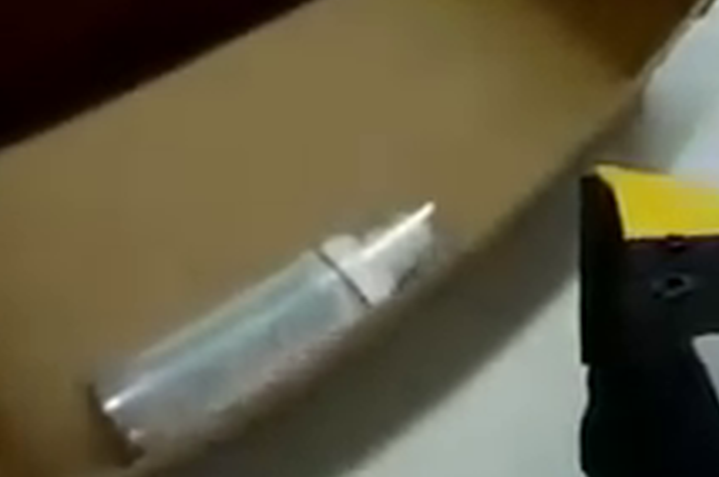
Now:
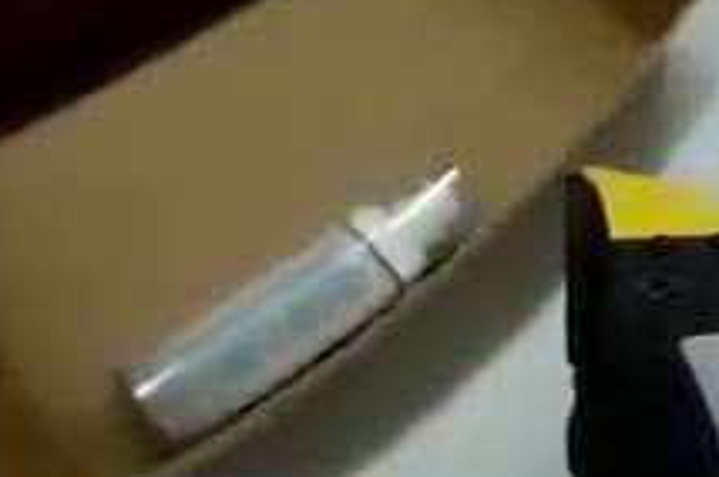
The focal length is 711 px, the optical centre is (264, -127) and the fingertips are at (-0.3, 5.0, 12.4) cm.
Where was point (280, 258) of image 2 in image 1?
[254, 280]
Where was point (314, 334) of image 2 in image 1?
[283, 355]
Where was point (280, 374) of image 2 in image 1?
[249, 392]
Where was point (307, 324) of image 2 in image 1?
[277, 345]
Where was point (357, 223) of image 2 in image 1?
[330, 251]
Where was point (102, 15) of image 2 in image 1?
[96, 38]
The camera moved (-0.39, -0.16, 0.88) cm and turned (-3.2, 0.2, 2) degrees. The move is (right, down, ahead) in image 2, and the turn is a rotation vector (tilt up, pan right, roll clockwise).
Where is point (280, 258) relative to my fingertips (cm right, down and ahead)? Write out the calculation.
In image 1: (254, 280)
Lens distortion: too large to triangulate
Depth by eye: about 20.2 cm
Right of the camera: about 0.5 cm
Down from the camera: about 12.2 cm
Offset = (right, down, depth) - fingertips = (0.5, 12.2, 20.2) - (-0.3, 5.0, 12.4) = (0.8, 7.2, 7.8) cm
Between the fingers? no
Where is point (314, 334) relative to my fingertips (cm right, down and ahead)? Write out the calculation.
In image 1: (283, 355)
Lens distortion: too large to triangulate
Depth by eye: about 16.1 cm
Right of the camera: about 1.3 cm
Down from the camera: about 12.4 cm
Offset = (right, down, depth) - fingertips = (1.3, 12.4, 16.1) - (-0.3, 5.0, 12.4) = (1.6, 7.4, 3.7) cm
Between the fingers? no
